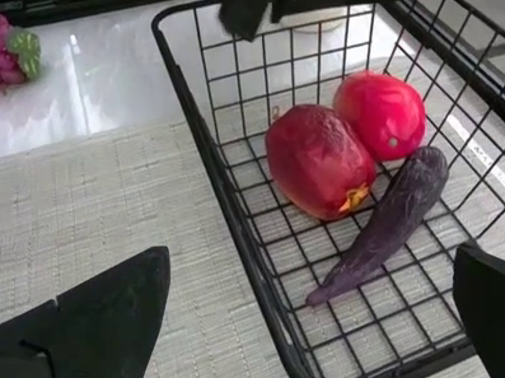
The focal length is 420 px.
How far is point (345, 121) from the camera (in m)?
0.307
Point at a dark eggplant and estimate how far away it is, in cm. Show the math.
Location: (386, 224)
Endpoints: (367, 222), (400, 247)
Span in pixels = √((400 - 367)² + (247 - 222)²) = 41 px
True span ≈ 2.9 cm
Distance from the camera = focal length × true span / span in pixels = 420 × 2.9 / 41 = 29.7 cm
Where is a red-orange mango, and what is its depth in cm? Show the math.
Location: (318, 161)
Endpoints: (281, 115), (353, 208)
Span in pixels = √((353 - 281)² + (208 - 115)²) = 118 px
True span ≈ 8.6 cm
Distance from the camera = focal length × true span / span in pixels = 420 × 8.6 / 118 = 30.6 cm
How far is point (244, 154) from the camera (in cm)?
37.4
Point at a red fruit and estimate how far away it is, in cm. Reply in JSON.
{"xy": [380, 112], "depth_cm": 31.2}
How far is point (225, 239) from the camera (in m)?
0.318
